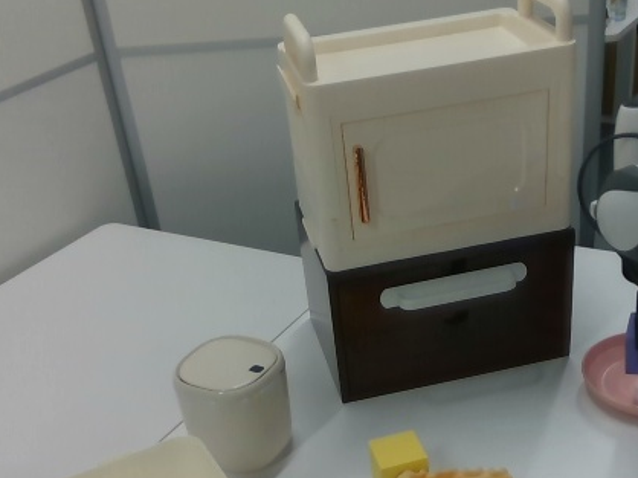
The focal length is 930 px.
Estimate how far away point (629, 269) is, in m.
1.144
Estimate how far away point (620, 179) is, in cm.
96.1
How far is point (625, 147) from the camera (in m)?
1.048
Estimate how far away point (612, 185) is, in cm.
96.9
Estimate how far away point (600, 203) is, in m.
0.984
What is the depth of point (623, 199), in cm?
95.2
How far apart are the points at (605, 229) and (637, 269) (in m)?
0.167
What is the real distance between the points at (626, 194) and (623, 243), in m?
0.053
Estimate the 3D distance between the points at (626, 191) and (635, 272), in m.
0.211
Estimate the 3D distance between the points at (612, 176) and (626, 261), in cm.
19.5
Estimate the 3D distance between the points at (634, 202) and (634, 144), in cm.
12.6
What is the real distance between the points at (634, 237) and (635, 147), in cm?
13.6
